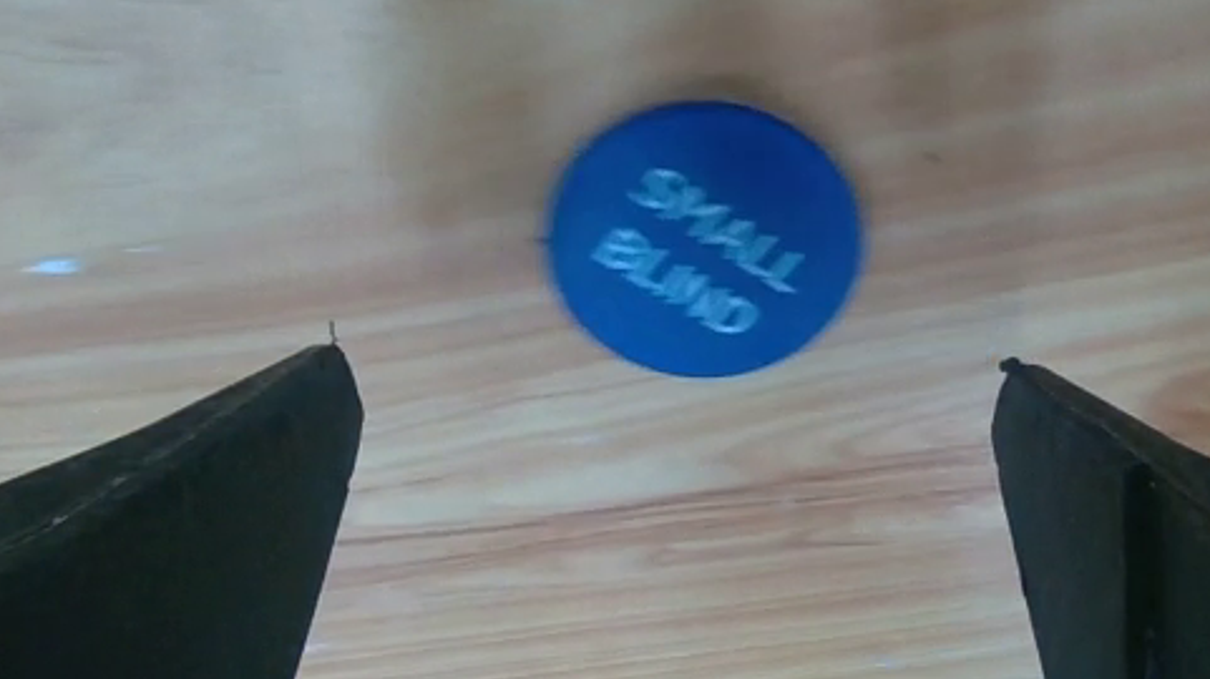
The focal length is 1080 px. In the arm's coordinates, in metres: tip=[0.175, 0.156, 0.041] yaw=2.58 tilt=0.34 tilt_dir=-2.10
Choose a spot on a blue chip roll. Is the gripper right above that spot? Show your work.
Blue chip roll: at (705, 237)
Going straight down, the gripper lands at: (678, 289)
Gap right in the picture ≈ 0.004 m
Gap up in the picture ≈ 0.008 m
Picture right, in the arm's axes = (cos(yaw), sin(yaw)) = (cos(2.58), sin(2.58)) = (-0.846, 0.533)
Picture up, in the arm's axes = (-sin(yaw), cos(yaw)) = (-0.533, -0.846)
Move = gap right × picture right + gap up × picture up = 0.004 × (-0.846, 0.533) + 0.008 × (-0.533, -0.846) = (-0.008, -0.005) m
Target = tip + move = (0.175, 0.156) + (-0.008, -0.005) = (0.167, 0.151) m
Distance to move = √((-0.008)² + (-0.005)²) = 0.009 m
Lined up (within 0.02 m)? 0.009 < 0.02, so yes
